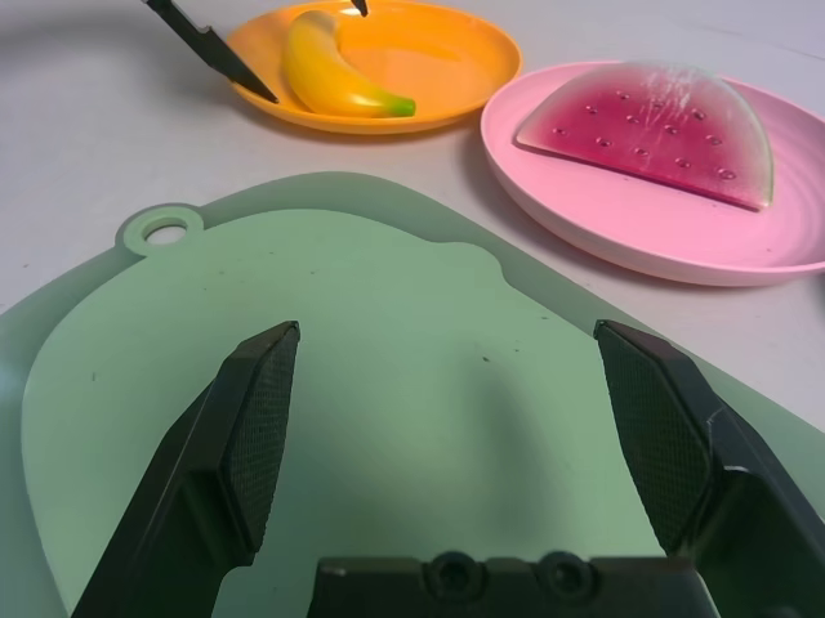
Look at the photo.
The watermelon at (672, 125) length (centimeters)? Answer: 11.8 centimeters, roughly.
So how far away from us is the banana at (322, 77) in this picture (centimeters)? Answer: Somewhere near 30.5 centimeters.
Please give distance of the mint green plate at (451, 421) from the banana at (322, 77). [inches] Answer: Best guess: 9.1 inches.
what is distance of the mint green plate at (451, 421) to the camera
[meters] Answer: Close to 0.173 meters.
